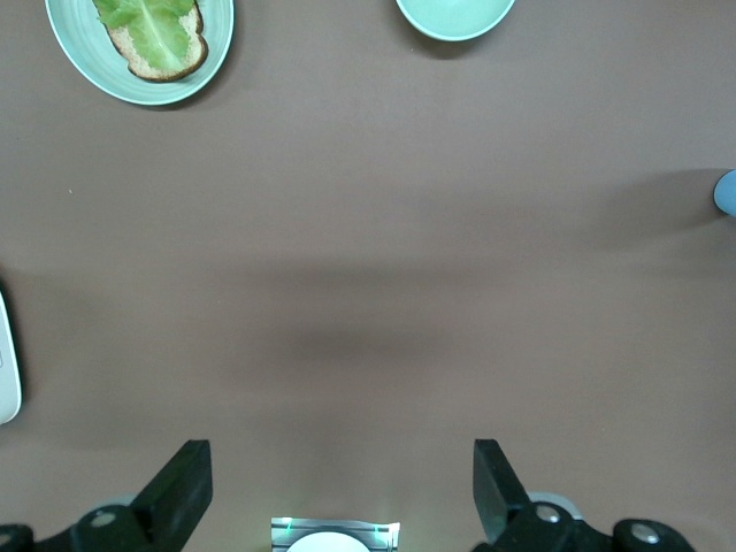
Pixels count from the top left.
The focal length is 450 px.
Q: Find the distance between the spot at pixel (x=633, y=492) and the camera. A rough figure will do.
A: 66 cm.
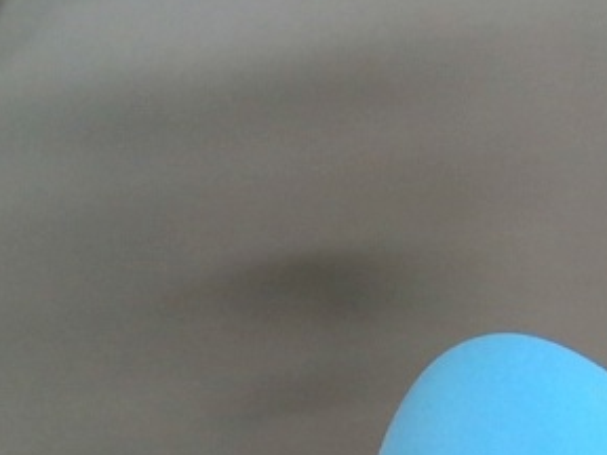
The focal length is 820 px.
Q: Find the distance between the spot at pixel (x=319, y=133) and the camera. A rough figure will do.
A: 38 cm.
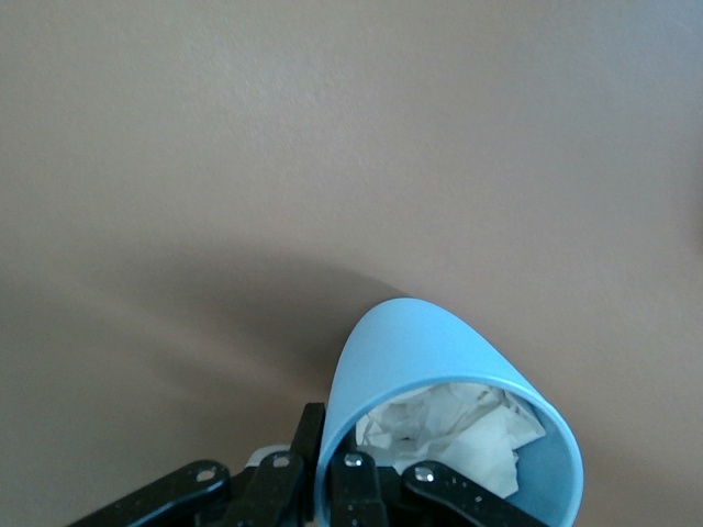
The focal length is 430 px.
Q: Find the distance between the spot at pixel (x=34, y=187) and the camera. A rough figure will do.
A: 20 cm.
